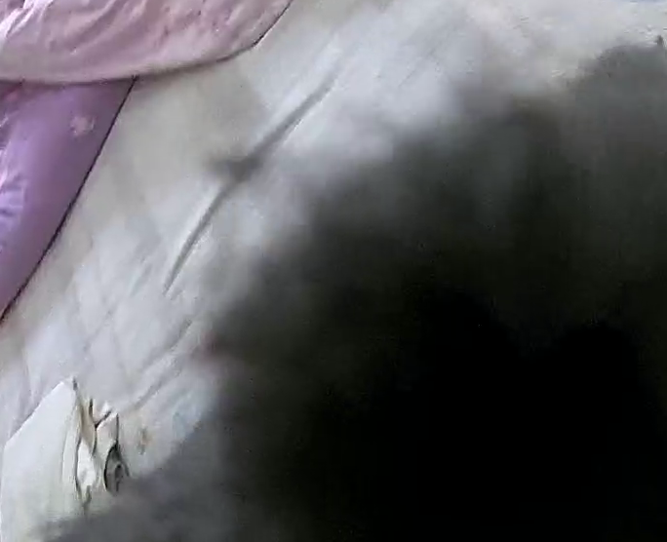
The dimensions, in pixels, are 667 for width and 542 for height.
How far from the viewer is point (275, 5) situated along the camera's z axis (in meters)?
0.65

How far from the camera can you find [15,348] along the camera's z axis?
102.9cm

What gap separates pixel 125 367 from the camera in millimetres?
776

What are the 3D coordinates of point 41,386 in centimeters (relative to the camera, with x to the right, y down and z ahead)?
(-50.2, 19.0, 93.6)

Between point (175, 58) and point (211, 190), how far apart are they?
20.2cm

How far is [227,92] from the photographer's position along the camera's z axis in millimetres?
698

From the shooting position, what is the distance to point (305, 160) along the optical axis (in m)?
0.60

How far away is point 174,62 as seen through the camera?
29.30 inches

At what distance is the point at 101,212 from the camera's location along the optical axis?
86.0 centimetres

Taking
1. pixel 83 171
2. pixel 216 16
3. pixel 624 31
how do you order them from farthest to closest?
pixel 83 171
pixel 216 16
pixel 624 31

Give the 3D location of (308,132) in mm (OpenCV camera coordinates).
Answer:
(-22, -143, 606)

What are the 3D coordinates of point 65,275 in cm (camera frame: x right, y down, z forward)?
(-43.4, -0.3, 91.6)

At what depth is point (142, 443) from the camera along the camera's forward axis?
2.393 feet

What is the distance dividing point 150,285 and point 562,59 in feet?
1.84

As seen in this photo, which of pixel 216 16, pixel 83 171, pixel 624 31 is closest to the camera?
pixel 624 31

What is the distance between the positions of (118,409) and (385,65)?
1.867ft

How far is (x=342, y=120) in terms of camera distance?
1.900ft

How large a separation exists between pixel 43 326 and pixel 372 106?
715 millimetres

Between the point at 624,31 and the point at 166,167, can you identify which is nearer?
the point at 624,31

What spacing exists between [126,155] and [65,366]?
353 millimetres

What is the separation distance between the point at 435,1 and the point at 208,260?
382 mm

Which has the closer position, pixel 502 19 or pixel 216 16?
pixel 502 19

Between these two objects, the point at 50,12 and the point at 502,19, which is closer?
the point at 502,19
